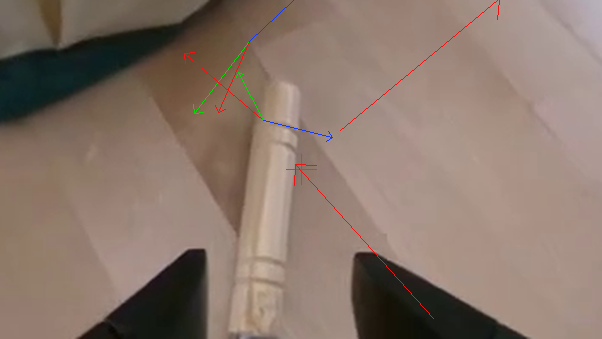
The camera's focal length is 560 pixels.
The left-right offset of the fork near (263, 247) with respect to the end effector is 1 mm left.
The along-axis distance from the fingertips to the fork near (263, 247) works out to 71 mm.
